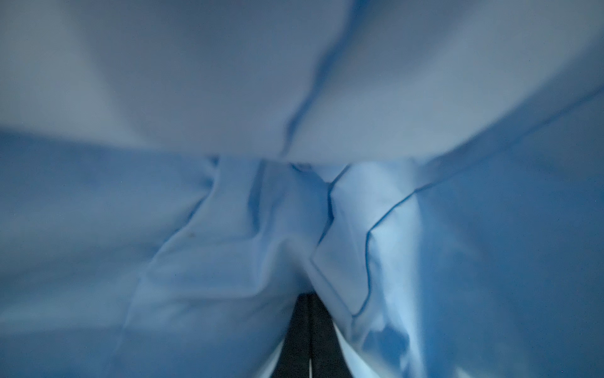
Give me the depth of the surface at (297, 328). (Unit: m)
Answer:
around 0.070 m
If I drew a straight line from the surface at (312, 279) to the surface at (318, 362), how long would it be? (Unit: m)
Answer:
around 0.027 m
Tell me how far it is between the surface at (332, 361) and the surface at (293, 352). (Unit: m)
Answer:
around 0.013 m
What's the depth of the surface at (293, 352) in this frame? (Unit: m)
Answer:
around 0.061 m
distance from camera to the surface at (282, 366)? (Unit: m)
Answer:
around 0.057 m
Compute the depth of the surface at (312, 279) in camera coordinates. (Unit: m)
Answer:
around 0.087 m
What is the distance between the camera and the surface at (318, 362)? (Unit: m)
Answer:
around 0.062 m
